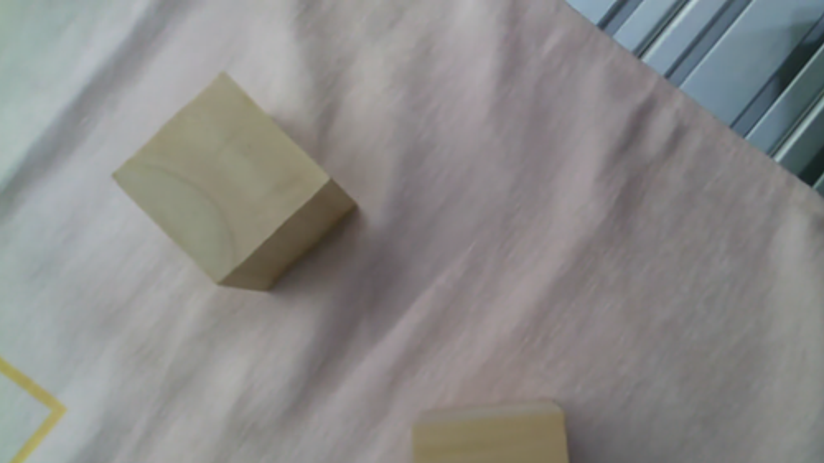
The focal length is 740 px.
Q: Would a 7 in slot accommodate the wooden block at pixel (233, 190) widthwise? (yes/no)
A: yes
